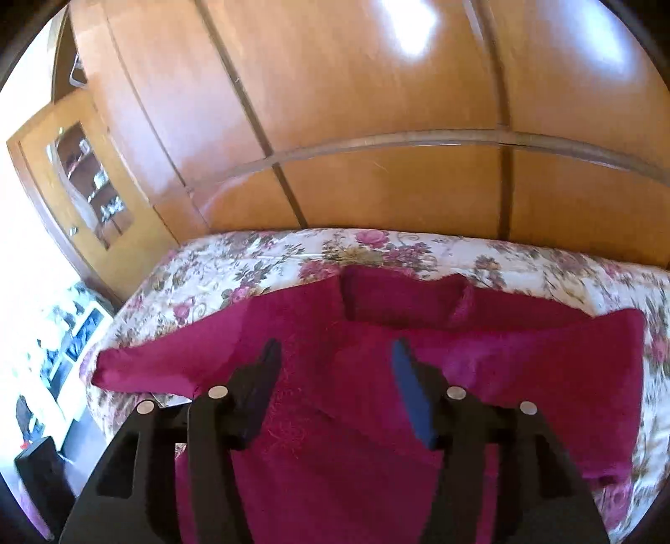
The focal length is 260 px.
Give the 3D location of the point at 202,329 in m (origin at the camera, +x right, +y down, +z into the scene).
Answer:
(-0.203, 0.076, 0.354)

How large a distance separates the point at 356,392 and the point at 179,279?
48.8cm

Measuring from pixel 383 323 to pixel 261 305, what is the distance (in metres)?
0.166

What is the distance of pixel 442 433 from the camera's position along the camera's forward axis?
0.211 feet

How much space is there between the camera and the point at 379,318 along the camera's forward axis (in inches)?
10.76

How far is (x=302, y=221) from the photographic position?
1.792 ft

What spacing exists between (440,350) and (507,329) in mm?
73

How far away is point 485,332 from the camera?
0.596ft

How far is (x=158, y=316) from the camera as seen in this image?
1.501ft

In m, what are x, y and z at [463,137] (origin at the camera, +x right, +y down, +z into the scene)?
(0.172, -0.190, 0.273)

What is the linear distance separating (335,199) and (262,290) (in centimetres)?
21.3

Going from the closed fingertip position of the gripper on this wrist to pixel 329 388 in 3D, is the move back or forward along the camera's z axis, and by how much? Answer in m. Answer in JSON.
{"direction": "forward", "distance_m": 0.104}

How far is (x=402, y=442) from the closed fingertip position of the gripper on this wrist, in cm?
11.3

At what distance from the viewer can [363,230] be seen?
429 mm

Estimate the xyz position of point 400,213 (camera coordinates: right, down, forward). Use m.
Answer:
(0.112, -0.114, 0.421)

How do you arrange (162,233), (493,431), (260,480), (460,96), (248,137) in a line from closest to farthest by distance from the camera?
(493,431) → (260,480) → (460,96) → (248,137) → (162,233)

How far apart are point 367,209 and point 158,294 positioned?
50.4 centimetres

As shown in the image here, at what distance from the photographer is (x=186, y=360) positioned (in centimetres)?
31.3

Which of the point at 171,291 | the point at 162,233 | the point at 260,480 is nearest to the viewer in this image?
the point at 260,480

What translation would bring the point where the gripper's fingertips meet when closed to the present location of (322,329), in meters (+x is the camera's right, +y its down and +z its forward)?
(-0.014, 0.018, 0.155)

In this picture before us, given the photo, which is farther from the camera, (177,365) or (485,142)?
(177,365)

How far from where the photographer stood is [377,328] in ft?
0.817

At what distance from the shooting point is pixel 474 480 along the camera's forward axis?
0.042 m

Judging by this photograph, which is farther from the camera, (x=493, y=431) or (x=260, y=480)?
(x=260, y=480)

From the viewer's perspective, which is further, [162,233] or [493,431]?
[162,233]

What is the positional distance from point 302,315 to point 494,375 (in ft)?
0.717

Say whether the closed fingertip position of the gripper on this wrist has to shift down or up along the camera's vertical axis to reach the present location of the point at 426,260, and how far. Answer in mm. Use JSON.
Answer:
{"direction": "up", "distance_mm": 63}
